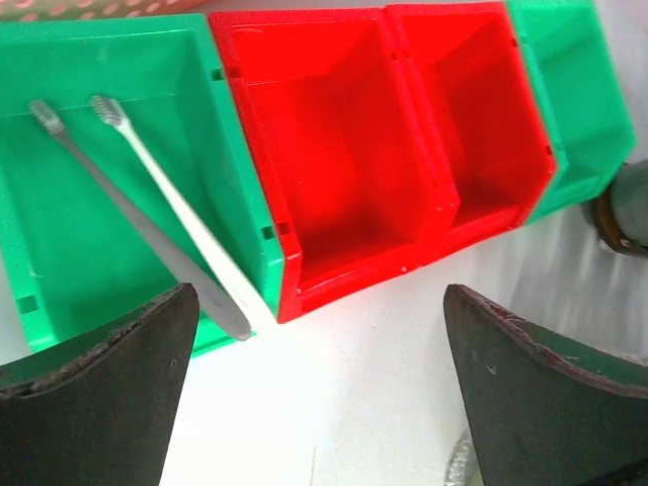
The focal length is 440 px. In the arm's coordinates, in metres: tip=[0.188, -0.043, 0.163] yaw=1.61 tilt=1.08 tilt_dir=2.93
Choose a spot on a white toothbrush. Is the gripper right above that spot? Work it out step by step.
White toothbrush: pixel (239, 288)
Where the gripper would land: (240, 304)
Gap right in the image ≈ -0.001 m
Gap up in the image ≈ 0.009 m
Image right, in the arm's axes = (cos(yaw), sin(yaw)) = (cos(1.61), sin(1.61)) = (-0.039, 0.999)
Image up, in the arm's axes = (-sin(yaw), cos(yaw)) = (-0.999, -0.039)
Move = gap right × image right + gap up × image up = -0.001 × (-0.039, 0.999) + 0.009 × (-0.999, -0.039) = (-0.009, -0.001) m
Goal = tip + move = (0.188, -0.043) + (-0.009, -0.001) = (0.179, -0.044) m
Length of the move = √((-0.009)² + (-0.001)²) = 0.009 m
Lined up (within 0.02 m)? 0.009 < 0.02, so yes
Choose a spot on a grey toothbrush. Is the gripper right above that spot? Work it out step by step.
Grey toothbrush: pixel (221, 308)
Where the gripper would land: (240, 304)
Gap right in the image ≈ -0.010 m
Gap up in the image ≈ -0.003 m
Image right, in the arm's axes = (cos(yaw), sin(yaw)) = (cos(1.61), sin(1.61)) = (-0.039, 0.999)
Image up, in the arm's axes = (-sin(yaw), cos(yaw)) = (-0.999, -0.039)
Move = gap right × image right + gap up × image up = -0.010 × (-0.039, 0.999) + (-0.003) × (-0.999, -0.039) = (0.003, -0.010) m
Goal = tip + move = (0.188, -0.043) + (0.003, -0.010) = (0.191, -0.053) m
Length of the move = √(0.003² + (-0.010)²) = 0.010 m
Lined up (within 0.02 m)? 0.010 < 0.02, so yes
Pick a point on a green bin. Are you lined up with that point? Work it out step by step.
Green bin: pixel (86, 272)
Where the gripper would land: (240, 304)
Gap right in the image ≈ -0.082 m
Gap up in the image ≈ 0.019 m
Image right, in the arm's axes = (cos(yaw), sin(yaw)) = (cos(1.61), sin(1.61)) = (-0.039, 0.999)
Image up, in the arm's axes = (-sin(yaw), cos(yaw)) = (-0.999, -0.039)
Move = gap right × image right + gap up × image up = -0.082 × (-0.039, 0.999) + 0.019 × (-0.999, -0.039) = (-0.016, -0.083) m
Goal = tip + move = (0.188, -0.043) + (-0.016, -0.083) = (0.172, -0.126) m
Length of the move = √((-0.016)² + (-0.083)²) = 0.085 m
Lined up (within 0.02 m)? 0.085 ≥ 0.02, so no
